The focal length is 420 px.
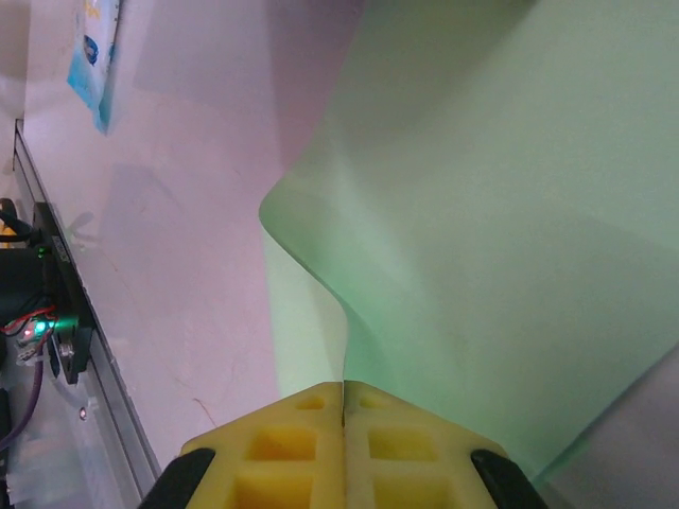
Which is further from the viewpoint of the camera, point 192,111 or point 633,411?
point 192,111

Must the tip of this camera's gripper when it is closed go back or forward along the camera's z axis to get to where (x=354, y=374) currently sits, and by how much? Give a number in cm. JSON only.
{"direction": "forward", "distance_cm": 2.1}

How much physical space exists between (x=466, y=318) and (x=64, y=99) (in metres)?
0.407

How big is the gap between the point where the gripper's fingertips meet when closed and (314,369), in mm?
34

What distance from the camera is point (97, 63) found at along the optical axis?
0.837ft

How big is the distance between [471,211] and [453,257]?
0.035ft

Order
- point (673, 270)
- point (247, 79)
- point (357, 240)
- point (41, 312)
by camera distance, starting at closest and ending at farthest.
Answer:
point (673, 270)
point (357, 240)
point (247, 79)
point (41, 312)

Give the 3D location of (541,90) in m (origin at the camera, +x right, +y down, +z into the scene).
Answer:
(0.038, -0.031, 0.078)

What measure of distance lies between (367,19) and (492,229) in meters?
0.065

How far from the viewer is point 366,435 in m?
0.069

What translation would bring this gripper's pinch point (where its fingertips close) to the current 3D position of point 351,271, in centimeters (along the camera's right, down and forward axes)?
(0.3, -2.9, 2.1)

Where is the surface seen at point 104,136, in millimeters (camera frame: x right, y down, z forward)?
(-156, -79, 276)

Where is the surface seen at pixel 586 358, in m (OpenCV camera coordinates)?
(0.044, 0.019, 0.074)

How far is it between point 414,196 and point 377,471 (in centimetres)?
6.1

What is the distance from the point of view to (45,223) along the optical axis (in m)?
0.393

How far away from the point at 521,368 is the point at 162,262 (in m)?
0.179

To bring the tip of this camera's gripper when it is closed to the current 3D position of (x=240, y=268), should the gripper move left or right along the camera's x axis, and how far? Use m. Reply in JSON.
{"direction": "left", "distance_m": 0.038}

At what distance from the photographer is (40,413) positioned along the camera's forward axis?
47.5 centimetres

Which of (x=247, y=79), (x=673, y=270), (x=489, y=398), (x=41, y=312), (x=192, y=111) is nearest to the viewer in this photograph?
(x=673, y=270)

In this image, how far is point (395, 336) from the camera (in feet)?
0.343

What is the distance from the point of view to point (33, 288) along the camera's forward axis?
13.50 inches

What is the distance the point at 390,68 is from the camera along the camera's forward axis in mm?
103

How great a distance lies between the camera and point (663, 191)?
6.5 cm

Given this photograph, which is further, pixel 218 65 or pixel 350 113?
pixel 218 65

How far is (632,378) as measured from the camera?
0.069 metres

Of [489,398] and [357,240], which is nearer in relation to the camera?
[489,398]
